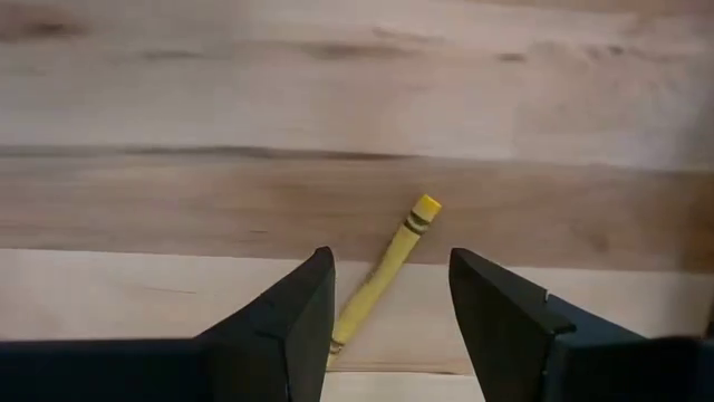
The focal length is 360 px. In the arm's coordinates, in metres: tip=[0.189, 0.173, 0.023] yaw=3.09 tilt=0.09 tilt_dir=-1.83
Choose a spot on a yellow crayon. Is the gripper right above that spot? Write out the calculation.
Yellow crayon: pixel (422, 213)
Going straight down, the gripper lands at: (389, 224)
Gap right in the picture ≈ 0.013 m
Gap up in the picture ≈ 0.005 m
Picture right, in the arm's axes = (cos(yaw), sin(yaw)) = (cos(3.09), sin(3.09)) = (-0.999, 0.052)
Picture up, in the arm's axes = (-sin(yaw), cos(yaw)) = (-0.052, -0.999)
Move = gap right · picture right + gap up · picture up = 0.013 · (-0.999, 0.052) + 0.005 · (-0.052, -0.999) = (-0.013, -0.004) m
Goal = tip + move = (0.189, 0.173) + (-0.013, -0.004) = (0.176, 0.169) m
Distance to move = √((-0.013)² + (-0.004)²) = 0.014 m
Lined up (within 0.02 m)? 0.014 < 0.02, so yes
